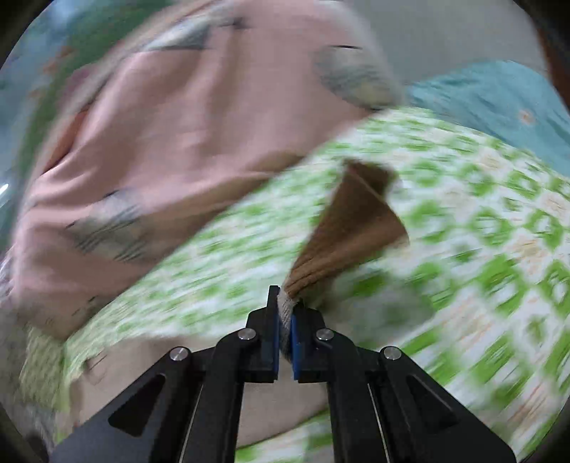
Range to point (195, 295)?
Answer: The camera depth at point (195, 295) is 0.251 metres.
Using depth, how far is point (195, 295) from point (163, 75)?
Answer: The distance from point (195, 295) to point (163, 75) is 0.352 metres.
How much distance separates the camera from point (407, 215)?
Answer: Along the camera's viewing axis, point (407, 215) is 0.168 metres out.
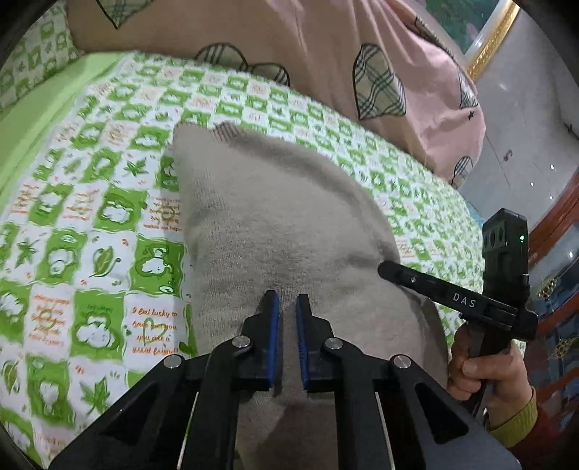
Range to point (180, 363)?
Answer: The camera depth at point (180, 363) is 0.063 metres.
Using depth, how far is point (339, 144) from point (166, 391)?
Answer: The distance from point (339, 144) to point (166, 391) is 0.427 metres.
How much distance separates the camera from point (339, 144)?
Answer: Along the camera's viewing axis, point (339, 144) is 0.382 metres out.
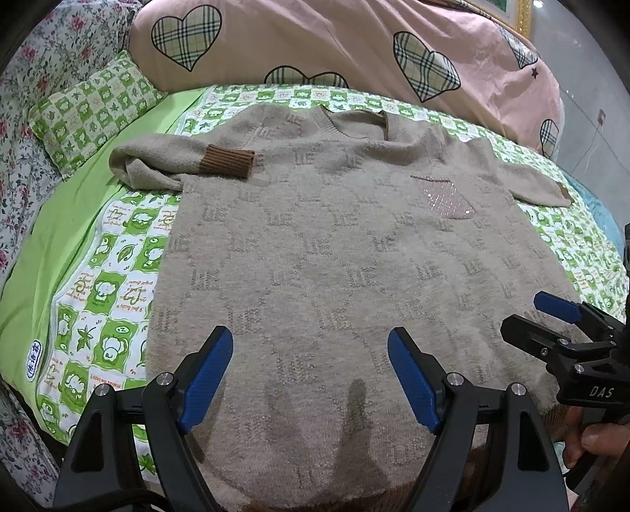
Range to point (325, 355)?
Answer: The camera depth at point (325, 355) is 0.158 metres.
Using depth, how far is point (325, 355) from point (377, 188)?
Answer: The distance from point (325, 355) to point (377, 188) is 0.211 metres.
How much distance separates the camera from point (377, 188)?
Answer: Along the camera's viewing axis, point (377, 188) is 0.281 metres out.
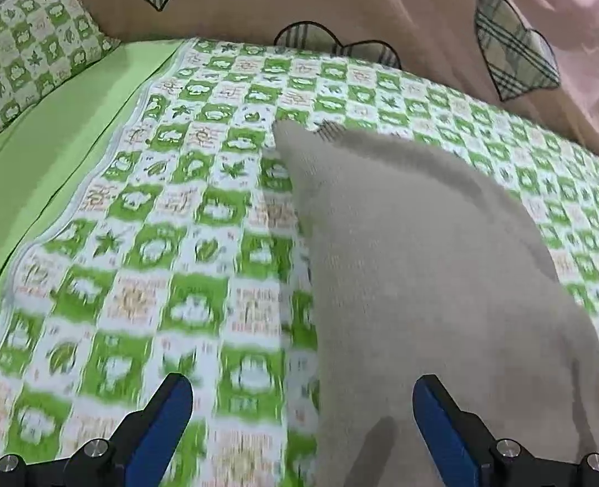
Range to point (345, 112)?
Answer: The camera depth at point (345, 112) is 0.394 metres.
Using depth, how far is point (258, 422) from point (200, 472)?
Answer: The distance from point (258, 422) to point (200, 472) is 0.042 metres.
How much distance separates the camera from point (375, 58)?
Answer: Along the camera's viewing axis, point (375, 58) is 0.487 metres out.
